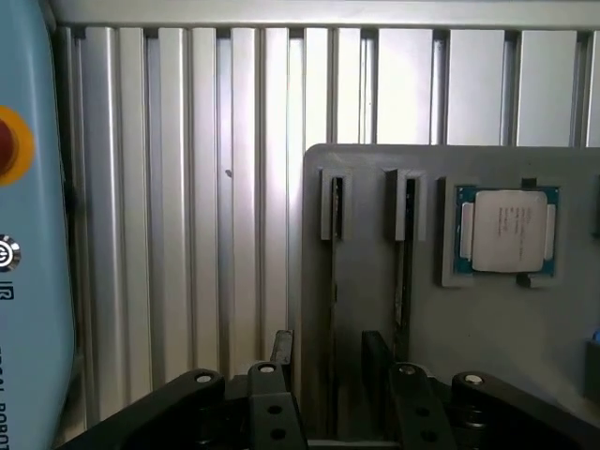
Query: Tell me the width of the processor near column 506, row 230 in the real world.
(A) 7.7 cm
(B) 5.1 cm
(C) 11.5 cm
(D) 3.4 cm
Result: B
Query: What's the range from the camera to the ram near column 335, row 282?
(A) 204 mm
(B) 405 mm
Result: A
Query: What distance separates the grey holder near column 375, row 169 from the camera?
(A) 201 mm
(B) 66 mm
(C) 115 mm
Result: A
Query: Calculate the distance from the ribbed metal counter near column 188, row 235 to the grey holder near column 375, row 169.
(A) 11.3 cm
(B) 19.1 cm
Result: A
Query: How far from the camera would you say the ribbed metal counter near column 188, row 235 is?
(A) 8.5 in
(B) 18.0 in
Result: A
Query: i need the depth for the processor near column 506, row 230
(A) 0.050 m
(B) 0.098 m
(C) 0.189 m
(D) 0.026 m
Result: C
